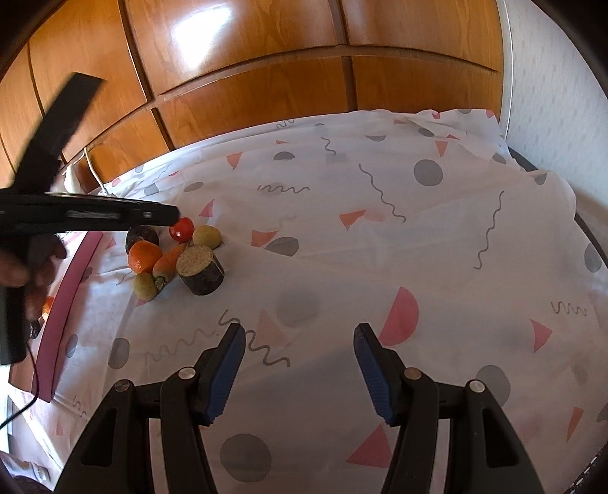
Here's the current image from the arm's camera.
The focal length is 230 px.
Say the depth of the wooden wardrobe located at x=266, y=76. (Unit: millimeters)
about 315 mm
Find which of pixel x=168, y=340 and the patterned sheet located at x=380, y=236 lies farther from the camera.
the patterned sheet located at x=380, y=236
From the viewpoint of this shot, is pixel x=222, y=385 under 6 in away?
yes
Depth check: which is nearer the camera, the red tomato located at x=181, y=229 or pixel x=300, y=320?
pixel x=300, y=320
